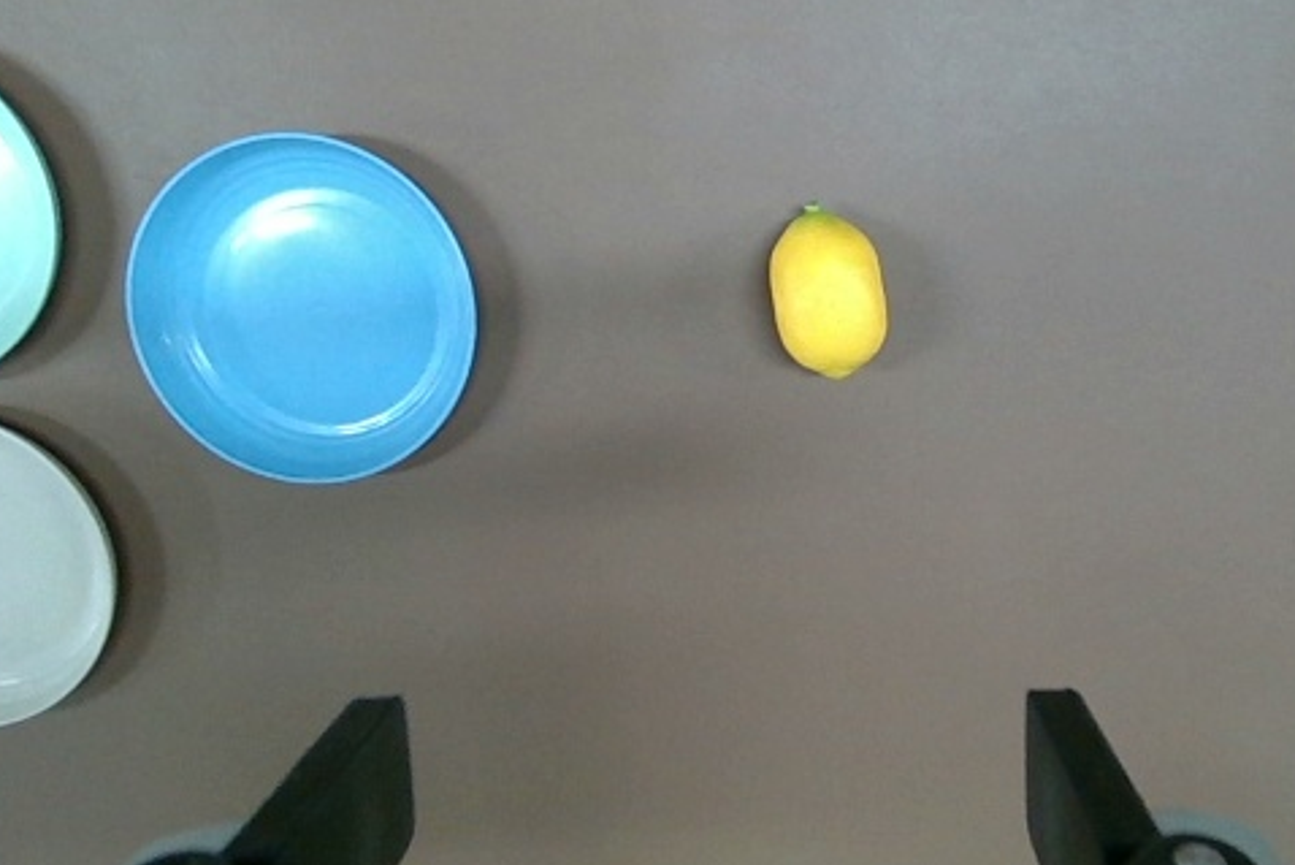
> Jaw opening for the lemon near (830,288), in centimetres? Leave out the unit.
6.1
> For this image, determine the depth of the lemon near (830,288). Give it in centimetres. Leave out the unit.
53.1
